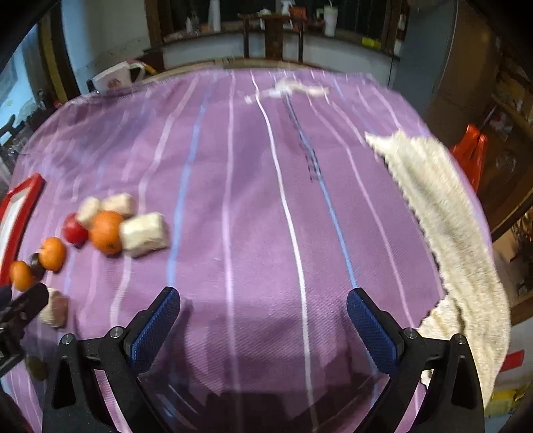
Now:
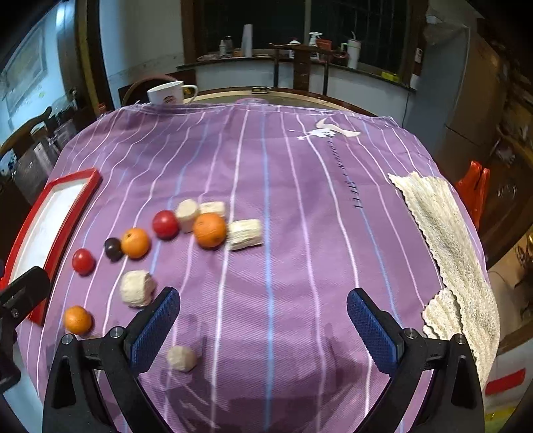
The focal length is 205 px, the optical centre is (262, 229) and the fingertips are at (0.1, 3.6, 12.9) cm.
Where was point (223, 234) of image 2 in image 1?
[116, 238]
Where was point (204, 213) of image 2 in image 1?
[101, 212]
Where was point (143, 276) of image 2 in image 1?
[51, 295]
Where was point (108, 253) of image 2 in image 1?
[33, 268]
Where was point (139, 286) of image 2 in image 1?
[49, 307]
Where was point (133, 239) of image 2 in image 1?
[47, 251]
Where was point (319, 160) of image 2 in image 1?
[265, 121]
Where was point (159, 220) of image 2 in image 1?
[66, 227]
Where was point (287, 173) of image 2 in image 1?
[220, 143]
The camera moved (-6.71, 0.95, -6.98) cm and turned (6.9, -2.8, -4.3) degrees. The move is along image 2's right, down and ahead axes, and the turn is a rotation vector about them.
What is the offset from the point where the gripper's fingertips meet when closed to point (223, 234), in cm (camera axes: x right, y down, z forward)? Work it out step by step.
Match in image 1: (116, 238)
Lens distortion: too large to triangulate
Depth by eye ~ 20.4 cm
Right of the camera = (x - centre x) * depth / focal length = (223 - 262) * 20.4 / 205 = -3.9 cm
Down from the camera = (y - centre y) * depth / focal length = (234 - 229) * 20.4 / 205 = 0.5 cm
Offset = (right, down, depth) - fingertips = (-3.9, 0.5, 20.4) - (0.1, 3.6, 12.9) = (-4.0, -3.1, 7.5) cm
Between the fingers? no
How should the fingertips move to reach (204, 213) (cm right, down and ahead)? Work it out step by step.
Match in image 1: (101, 212)
Lens distortion: too large to triangulate
Depth by eye ~ 21.8 cm
Right of the camera ~ -6.4 cm
Down from the camera ~ -1.8 cm
Offset = (right, down, depth) - fingertips = (-6.4, -1.8, 21.8) - (0.1, 3.6, 12.9) = (-6.5, -5.4, 8.9) cm
Between the fingers? no
